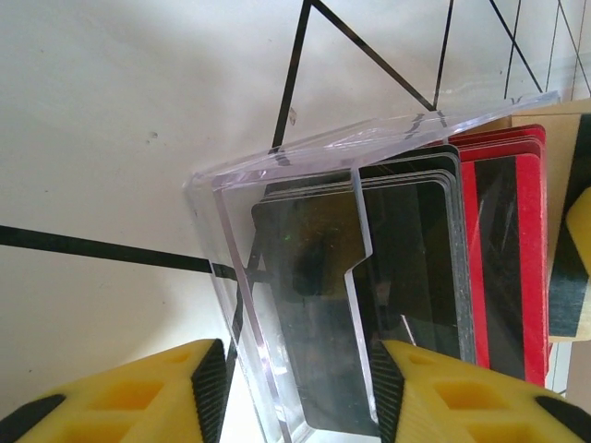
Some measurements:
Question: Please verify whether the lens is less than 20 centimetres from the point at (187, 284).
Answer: Yep.

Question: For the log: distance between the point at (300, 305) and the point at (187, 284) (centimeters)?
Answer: 3.4

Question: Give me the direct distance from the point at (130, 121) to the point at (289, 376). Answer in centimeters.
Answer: 9.6

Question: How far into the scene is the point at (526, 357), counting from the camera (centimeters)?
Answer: 12.3

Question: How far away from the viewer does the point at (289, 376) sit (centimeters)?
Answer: 12.8

